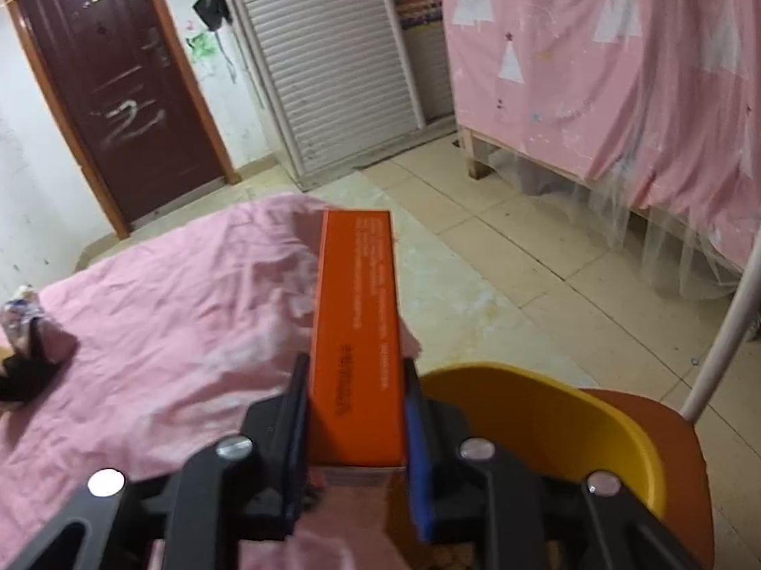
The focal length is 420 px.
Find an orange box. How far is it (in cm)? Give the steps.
Location: (356, 333)
Edge pixels: (312, 338), (401, 338)
Span in the image = 401 − 312 = 89 px
Real span ≈ 2.4 cm
Distance = focal length × real span ÷ span in the image = 420 × 2.4 ÷ 89 = 11.3 cm
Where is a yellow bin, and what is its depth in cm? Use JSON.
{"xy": [556, 408], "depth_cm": 27.8}
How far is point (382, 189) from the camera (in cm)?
195.6
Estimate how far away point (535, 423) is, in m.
0.303
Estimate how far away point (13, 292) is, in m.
1.462
